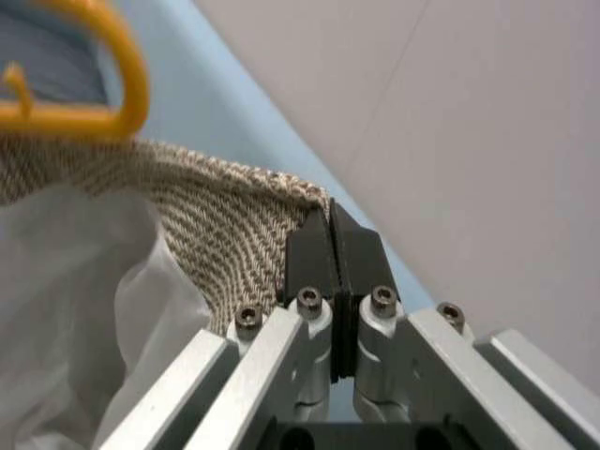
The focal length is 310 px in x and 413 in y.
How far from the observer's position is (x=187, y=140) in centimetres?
72.2

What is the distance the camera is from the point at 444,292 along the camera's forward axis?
1.475ft

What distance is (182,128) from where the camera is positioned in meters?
0.72

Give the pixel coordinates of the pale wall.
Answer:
[450, 113]

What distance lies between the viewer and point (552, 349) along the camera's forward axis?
36.0cm

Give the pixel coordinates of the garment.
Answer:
(217, 216)

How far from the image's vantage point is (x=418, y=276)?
479 millimetres

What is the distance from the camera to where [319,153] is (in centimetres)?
60.6

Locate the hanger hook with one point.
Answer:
[139, 83]
